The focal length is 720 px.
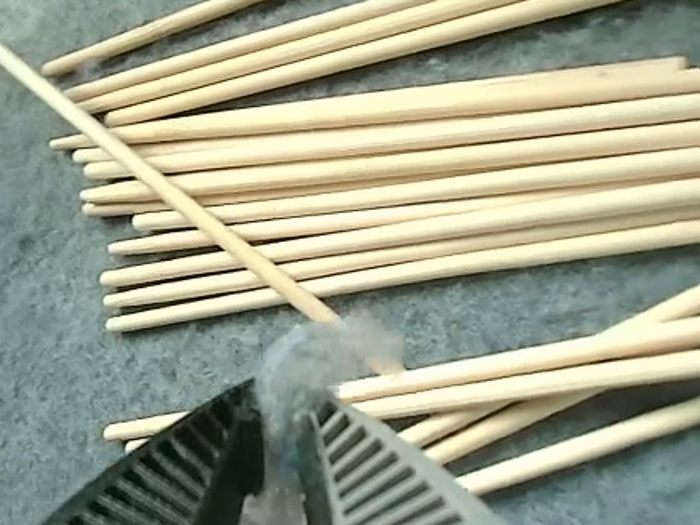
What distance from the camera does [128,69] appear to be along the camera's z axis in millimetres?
239

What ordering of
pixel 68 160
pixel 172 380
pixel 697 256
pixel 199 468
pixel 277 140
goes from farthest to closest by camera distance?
1. pixel 68 160
2. pixel 172 380
3. pixel 277 140
4. pixel 697 256
5. pixel 199 468

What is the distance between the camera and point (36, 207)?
0.256m

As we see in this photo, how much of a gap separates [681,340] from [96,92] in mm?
189

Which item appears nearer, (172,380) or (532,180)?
(532,180)

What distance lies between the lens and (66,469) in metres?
0.245

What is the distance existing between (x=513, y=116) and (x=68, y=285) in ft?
0.527

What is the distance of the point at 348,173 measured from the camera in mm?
197

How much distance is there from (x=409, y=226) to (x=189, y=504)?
0.108 meters

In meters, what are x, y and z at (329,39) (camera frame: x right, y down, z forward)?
(-0.006, -0.062, 0.203)

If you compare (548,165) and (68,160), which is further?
(68,160)

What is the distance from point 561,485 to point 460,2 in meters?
0.122

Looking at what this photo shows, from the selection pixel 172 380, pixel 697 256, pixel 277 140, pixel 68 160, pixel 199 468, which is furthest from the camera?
pixel 68 160

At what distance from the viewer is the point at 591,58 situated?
179mm

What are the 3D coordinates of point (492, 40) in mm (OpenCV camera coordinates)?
(36, -56, 190)

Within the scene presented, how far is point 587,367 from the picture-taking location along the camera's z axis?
0.167 meters

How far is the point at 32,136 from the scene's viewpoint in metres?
0.258

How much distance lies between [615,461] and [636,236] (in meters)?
0.052

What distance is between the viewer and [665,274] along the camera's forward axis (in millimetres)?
171

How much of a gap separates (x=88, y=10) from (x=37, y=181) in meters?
0.063

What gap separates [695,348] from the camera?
16.2 cm

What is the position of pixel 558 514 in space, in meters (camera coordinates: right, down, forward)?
(0.050, 0.061, 0.178)
